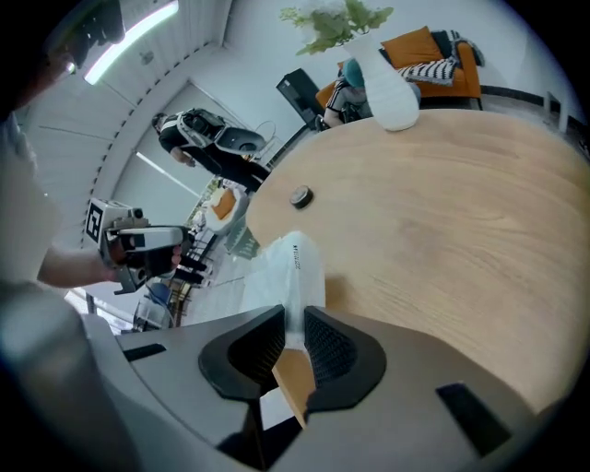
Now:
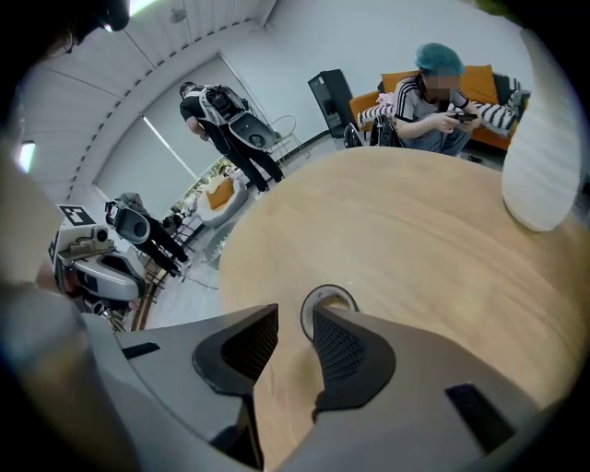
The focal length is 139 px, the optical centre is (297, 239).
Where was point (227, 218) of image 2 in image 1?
[235, 221]
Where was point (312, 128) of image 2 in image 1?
[292, 127]
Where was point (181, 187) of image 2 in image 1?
[186, 208]
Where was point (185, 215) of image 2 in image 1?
[196, 231]
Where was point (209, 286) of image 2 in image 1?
[234, 278]
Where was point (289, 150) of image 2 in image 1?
[275, 152]
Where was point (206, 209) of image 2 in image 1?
[214, 221]
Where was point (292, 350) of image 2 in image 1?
[290, 217]
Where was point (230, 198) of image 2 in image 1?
[234, 206]
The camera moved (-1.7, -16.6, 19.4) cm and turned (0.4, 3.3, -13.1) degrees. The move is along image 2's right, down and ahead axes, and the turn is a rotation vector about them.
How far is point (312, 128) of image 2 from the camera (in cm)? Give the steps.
Match in image 1: (292, 127)
Lens distortion: too large to triangulate
Depth by eye ~ 234.6 cm
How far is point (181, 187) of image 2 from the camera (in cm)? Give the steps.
Match in image 1: (186, 208)
Lens distortion: too large to triangulate
Depth by eye ~ 215.6 cm
